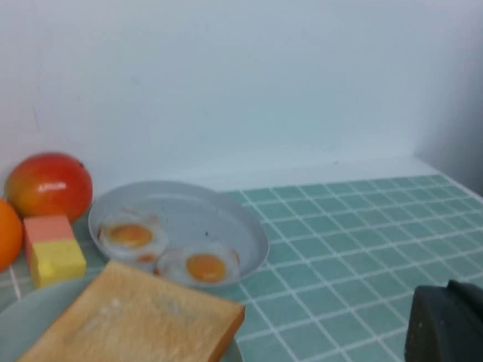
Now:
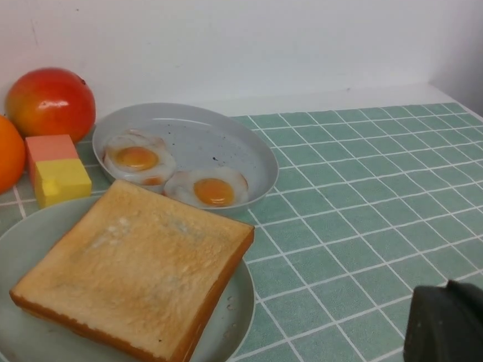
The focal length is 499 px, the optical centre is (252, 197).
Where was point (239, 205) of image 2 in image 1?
[230, 281]
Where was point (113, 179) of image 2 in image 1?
[107, 258]
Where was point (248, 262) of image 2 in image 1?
[239, 340]
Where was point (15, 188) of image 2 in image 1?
[11, 267]
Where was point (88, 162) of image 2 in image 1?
[83, 240]
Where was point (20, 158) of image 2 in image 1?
[17, 238]
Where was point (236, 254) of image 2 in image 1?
[227, 335]
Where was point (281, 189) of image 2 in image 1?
[272, 263]
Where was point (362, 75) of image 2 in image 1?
[349, 150]
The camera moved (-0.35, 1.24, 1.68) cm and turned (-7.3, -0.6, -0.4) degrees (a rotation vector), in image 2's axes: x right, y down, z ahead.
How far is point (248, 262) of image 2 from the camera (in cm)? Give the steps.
Same point in image 1: (239, 340)
Lens distortion: small
Without the rotation = (239, 340) rotated by (7.3, 0.6, 0.4) degrees = (244, 273)
Disparity in y = 273 − 262 = 11 px
Pixels from centre = 273 − 197 = 76 px
Depth = (focal length × move down − pixels from centre × move ahead) / disparity = (499 × 1.24 − 76 × 1.68) / 11 = (618.76 − 127.68) / 11 = 491.08 / 11 = 44.6 cm
